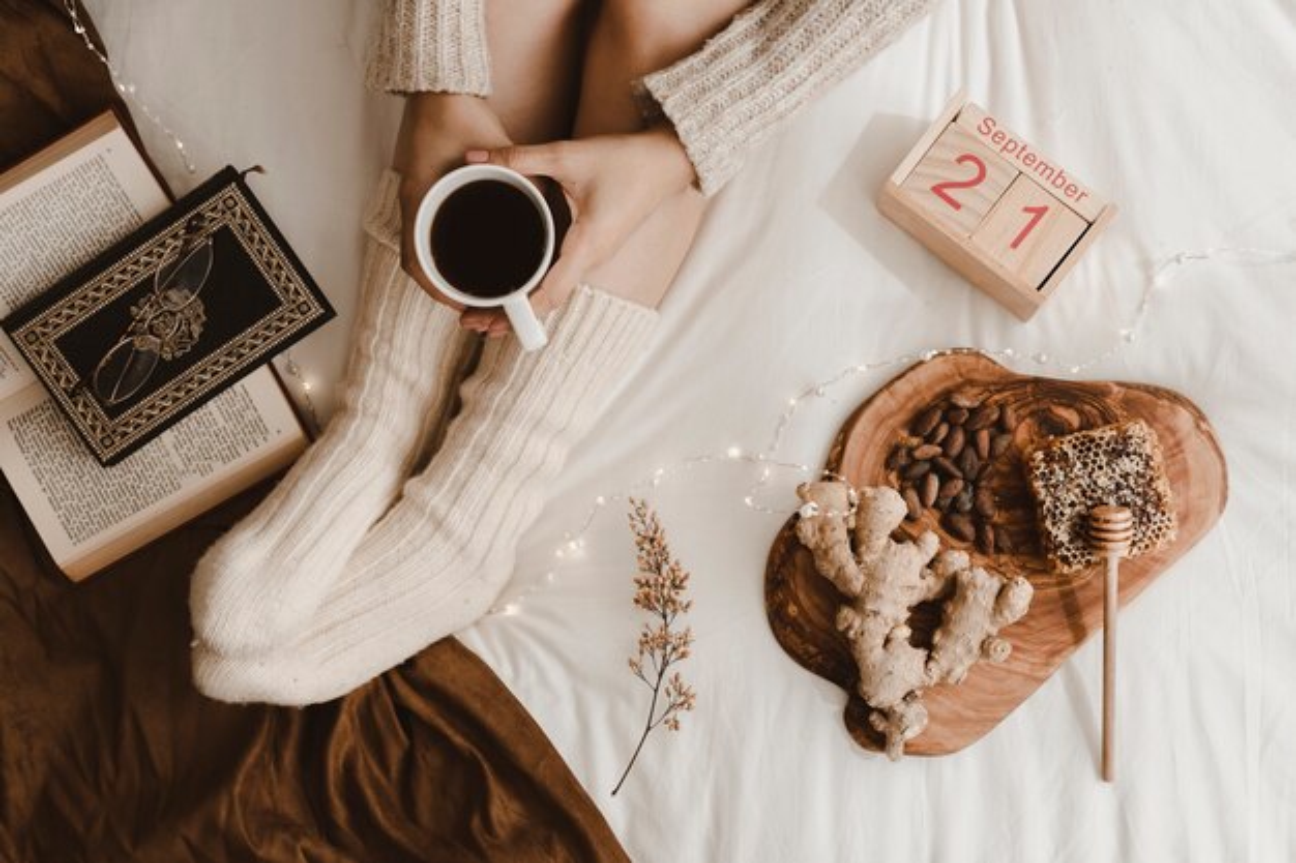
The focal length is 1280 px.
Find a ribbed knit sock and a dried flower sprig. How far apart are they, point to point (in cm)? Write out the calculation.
Ribbed knit sock: pixel (344, 458), depth ≈ 80.7 cm
Dried flower sprig: pixel (661, 628), depth ≈ 81.2 cm
Gap in the image plane ≈ 22.8 cm
Depth gap = 81.2 - 80.7 = 0.5 cm
Straight-line distance = √(gap in the image plane² + depth gap²) = √(22.8² + 0.5²) = 22.8 cm
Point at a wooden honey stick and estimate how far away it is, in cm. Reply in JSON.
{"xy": [1112, 551], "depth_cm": 75.2}
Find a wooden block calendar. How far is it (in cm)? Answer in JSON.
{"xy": [994, 207], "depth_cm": 79.1}
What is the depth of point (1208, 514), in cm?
79.3
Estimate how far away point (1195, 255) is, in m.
0.826
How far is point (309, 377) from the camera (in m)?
0.875
